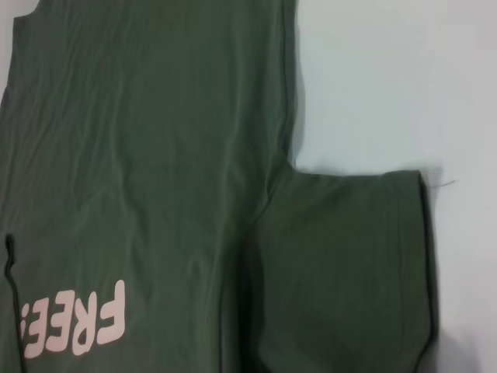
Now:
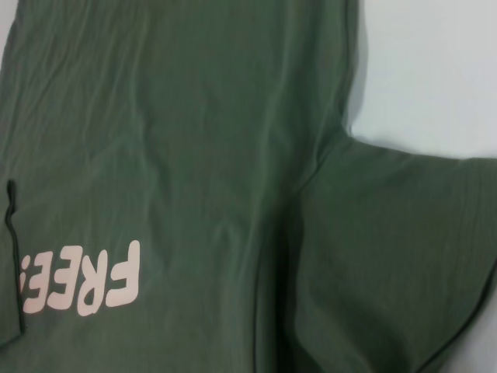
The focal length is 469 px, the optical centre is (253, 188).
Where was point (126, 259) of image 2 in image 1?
[113, 299]
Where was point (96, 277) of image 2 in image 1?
[88, 318]
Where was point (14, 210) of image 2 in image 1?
[13, 262]
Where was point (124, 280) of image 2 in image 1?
[112, 318]
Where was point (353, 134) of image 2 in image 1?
[297, 165]
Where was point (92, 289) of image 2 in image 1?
[85, 329]
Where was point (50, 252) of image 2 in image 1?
[47, 299]
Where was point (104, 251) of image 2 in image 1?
[93, 293]
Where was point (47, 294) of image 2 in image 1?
[45, 338]
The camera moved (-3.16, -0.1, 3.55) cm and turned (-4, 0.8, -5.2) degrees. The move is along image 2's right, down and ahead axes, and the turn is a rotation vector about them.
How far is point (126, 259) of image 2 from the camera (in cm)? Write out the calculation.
Same point in image 1: (113, 299)
Lens distortion: small
Without the rotation = (113, 299) rotated by (4, -0.8, 5.2) degrees = (100, 252)
Shift in x = 100 − 126 = -26 px
Pixels from centre = 100 − 253 = -153 px
Depth = (focal length × move right − pixels from centre × move ahead) / shift = (469 × (-3.16) − (-153) × 3.55) / (-26) = (-1482.04 − (-543.15)) / (-26) = -938.89 / (-26) = 36.1 cm
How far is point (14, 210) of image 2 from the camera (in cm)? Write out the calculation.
Same point in image 1: (13, 262)
Lens distortion: small
Without the rotation = (13, 262) rotated by (4, -0.8, 5.2) degrees = (2, 207)
Shift in x = 2 − 14 = -12 px
Pixels from centre = 2 − 253 = -251 px
Depth = (focal length × move right − pixels from centre × move ahead) / shift = (469 × (-3.16) − (-251) × 3.55) / (-12) = (-1482.04 − (-891.05)) / (-12) = -590.99 / (-12) = 49.2 cm
